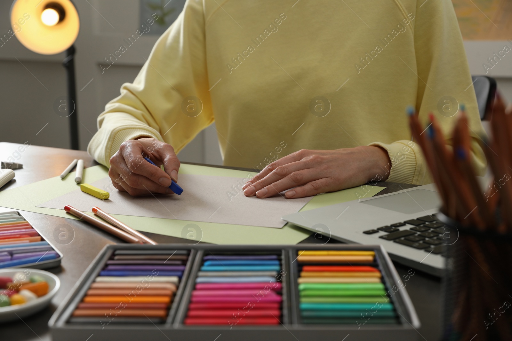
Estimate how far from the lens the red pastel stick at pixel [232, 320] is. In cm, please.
42
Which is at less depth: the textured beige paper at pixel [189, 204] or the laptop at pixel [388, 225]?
laptop
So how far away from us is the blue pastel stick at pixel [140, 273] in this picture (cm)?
47
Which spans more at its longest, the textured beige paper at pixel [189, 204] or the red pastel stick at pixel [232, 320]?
textured beige paper
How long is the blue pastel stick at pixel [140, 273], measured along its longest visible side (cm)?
6
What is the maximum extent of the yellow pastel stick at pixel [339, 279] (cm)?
6
